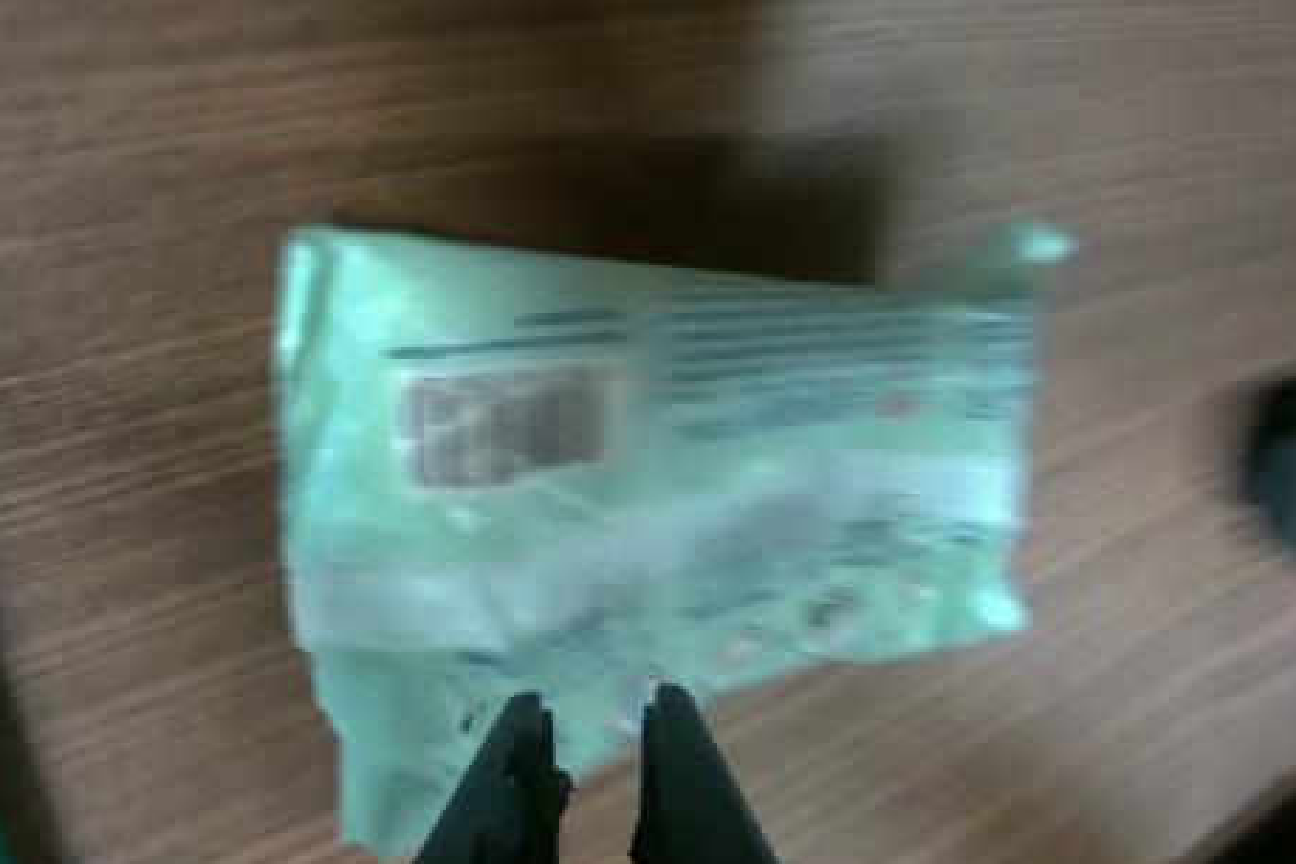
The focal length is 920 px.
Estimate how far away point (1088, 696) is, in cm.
26.3
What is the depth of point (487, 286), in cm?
10.8
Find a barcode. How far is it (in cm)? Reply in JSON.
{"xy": [501, 427], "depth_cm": 11.1}
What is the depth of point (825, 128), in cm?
15.3
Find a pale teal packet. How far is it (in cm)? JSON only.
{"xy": [656, 472], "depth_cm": 11.9}
